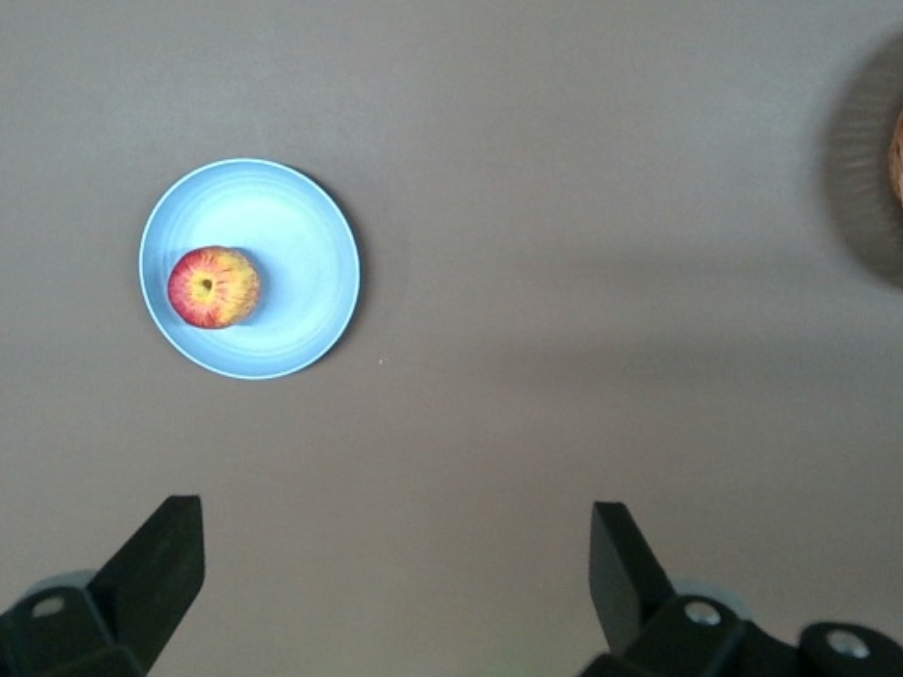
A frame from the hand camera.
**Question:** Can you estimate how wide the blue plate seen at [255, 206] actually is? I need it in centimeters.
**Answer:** I'd say 20 centimetres.

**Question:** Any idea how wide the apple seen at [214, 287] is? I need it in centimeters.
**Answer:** Best guess: 8 centimetres.

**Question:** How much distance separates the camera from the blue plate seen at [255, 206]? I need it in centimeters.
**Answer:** It's roughly 60 centimetres from the lens.

